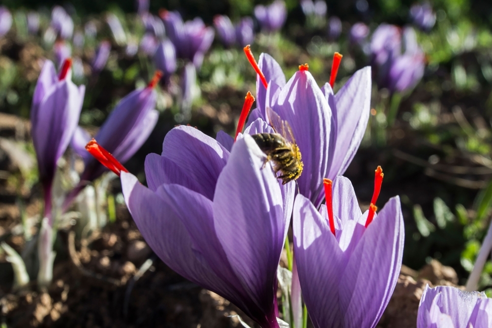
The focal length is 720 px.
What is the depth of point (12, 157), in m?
0.449
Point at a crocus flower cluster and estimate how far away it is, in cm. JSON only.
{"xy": [396, 57], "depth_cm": 48.6}
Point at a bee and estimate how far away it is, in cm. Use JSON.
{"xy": [281, 148], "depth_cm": 15.7}
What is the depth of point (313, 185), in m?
0.176
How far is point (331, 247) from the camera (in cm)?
14.6
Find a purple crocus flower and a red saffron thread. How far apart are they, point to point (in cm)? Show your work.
Purple crocus flower: at (54, 120), depth ≈ 24.1 cm
Red saffron thread: at (329, 203), depth ≈ 14.8 cm
Gap across the image ≈ 8.5 cm
Depth gap = 24.1 - 14.8 = 9.3 cm
Total distance = √(gap across the image² + depth gap²) = √(8.5² + 9.3²) = 12.6 cm
